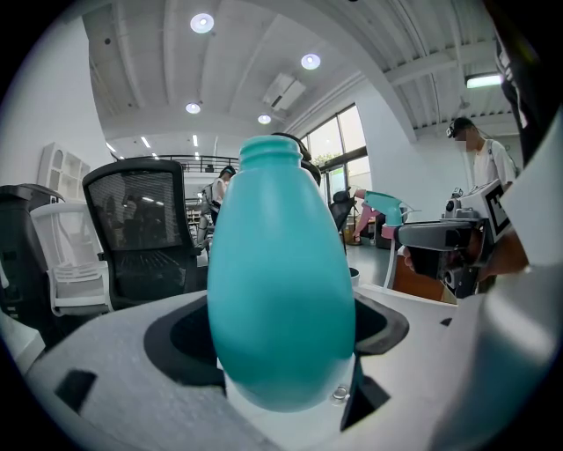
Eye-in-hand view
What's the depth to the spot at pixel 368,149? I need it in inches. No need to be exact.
Roughly 117 inches.
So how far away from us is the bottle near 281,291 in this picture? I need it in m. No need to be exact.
It's roughly 0.06 metres from the lens.
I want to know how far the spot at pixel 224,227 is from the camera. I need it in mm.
Looks like 74 millimetres.
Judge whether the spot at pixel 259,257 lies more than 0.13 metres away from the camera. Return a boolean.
false
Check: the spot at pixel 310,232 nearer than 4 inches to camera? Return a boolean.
true
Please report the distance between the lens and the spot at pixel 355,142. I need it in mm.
Looks like 3576 millimetres.
